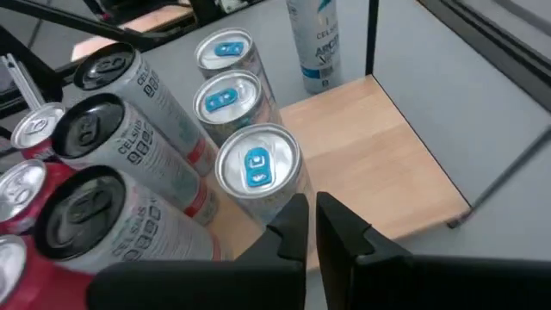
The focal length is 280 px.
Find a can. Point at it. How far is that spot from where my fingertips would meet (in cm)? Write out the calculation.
Where the fingertips would meet: at (302, 204), depth ≈ 10.9 cm
Can: at (115, 72), depth ≈ 21.6 cm
Forward = object depth − fingertip depth = 21.6 − 10.9 = 10.7 cm
Right of the fingertips ≈ -13.6 cm
Down from the fingertips ≈ -8.4 cm
Total distance = √(forward² + right² + down²) = √(10.7² + (-13.6)² + (-8.4)²) = 19.2 cm
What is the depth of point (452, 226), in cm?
27.9
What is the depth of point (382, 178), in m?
0.279
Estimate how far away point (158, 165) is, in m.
0.213
